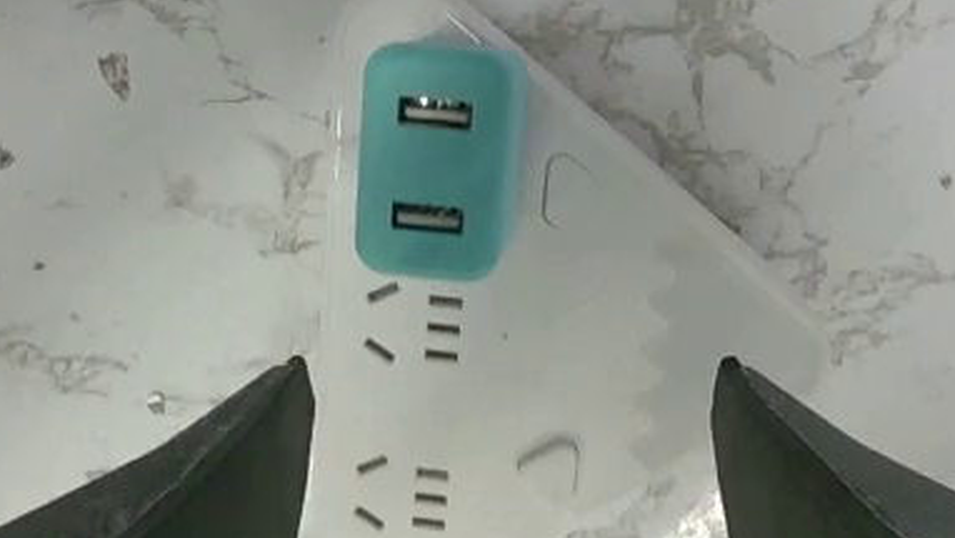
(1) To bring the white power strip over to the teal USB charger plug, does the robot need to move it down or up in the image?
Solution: up
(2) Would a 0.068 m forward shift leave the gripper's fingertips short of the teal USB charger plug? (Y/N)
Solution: N.
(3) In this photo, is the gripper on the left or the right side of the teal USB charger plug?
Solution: right
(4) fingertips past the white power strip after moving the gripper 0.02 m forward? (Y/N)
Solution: N.
